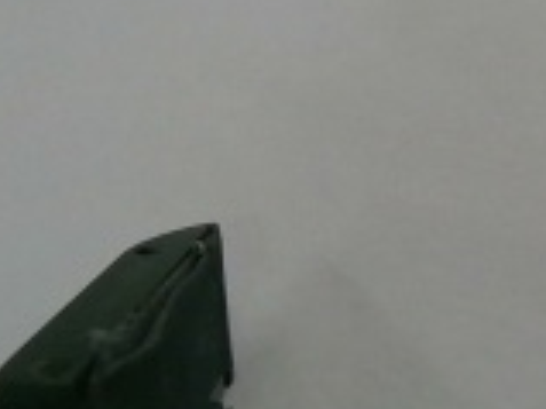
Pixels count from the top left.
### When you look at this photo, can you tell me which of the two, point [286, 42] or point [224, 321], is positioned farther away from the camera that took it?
point [286, 42]

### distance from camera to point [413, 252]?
111 millimetres

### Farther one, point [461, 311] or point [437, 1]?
point [437, 1]

